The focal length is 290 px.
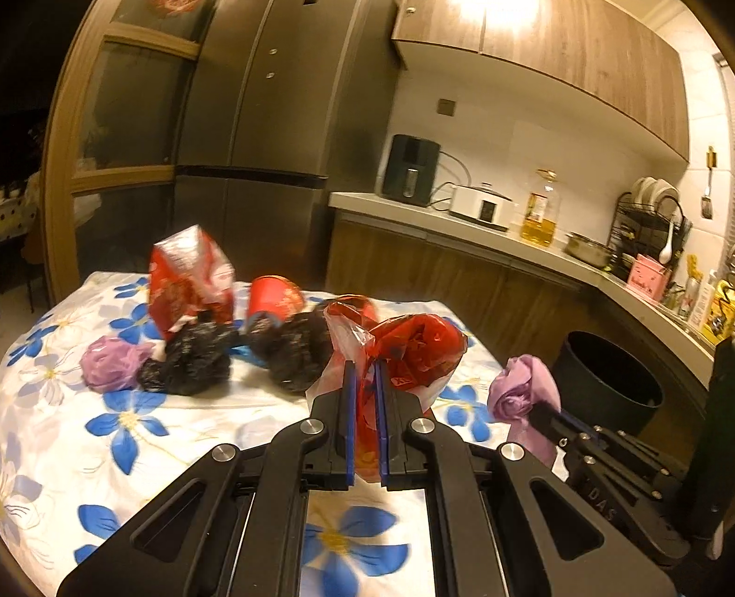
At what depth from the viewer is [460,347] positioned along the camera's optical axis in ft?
0.388

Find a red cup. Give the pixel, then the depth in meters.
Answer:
(274, 299), 0.342 meters

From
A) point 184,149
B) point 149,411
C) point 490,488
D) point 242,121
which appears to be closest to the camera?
point 490,488

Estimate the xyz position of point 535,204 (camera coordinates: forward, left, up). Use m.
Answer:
(1.035, -0.718, 0.400)

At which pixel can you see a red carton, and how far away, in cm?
(191,276), 23.3 cm

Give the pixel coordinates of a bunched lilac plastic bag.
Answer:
(523, 387)

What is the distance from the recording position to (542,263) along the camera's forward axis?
80.0 cm

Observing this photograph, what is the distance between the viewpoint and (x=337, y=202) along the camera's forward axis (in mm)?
915

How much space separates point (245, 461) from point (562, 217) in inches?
62.42

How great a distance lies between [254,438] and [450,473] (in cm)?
20.5

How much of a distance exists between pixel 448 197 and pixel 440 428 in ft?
4.353

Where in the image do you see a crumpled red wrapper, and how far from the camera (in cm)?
(414, 350), 11.5 cm

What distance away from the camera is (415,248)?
0.918 meters

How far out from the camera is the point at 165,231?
108.5 centimetres

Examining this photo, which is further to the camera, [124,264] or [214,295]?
[124,264]

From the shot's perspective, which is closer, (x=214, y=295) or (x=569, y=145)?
(x=214, y=295)

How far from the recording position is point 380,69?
90.4cm

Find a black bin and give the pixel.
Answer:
(606, 392)

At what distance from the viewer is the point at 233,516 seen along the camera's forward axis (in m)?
0.051

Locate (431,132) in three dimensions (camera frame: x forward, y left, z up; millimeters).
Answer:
(1239, -316, 823)

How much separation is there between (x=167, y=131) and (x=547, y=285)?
165.4 cm

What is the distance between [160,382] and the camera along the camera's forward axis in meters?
0.214

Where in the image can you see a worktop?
(65,415)
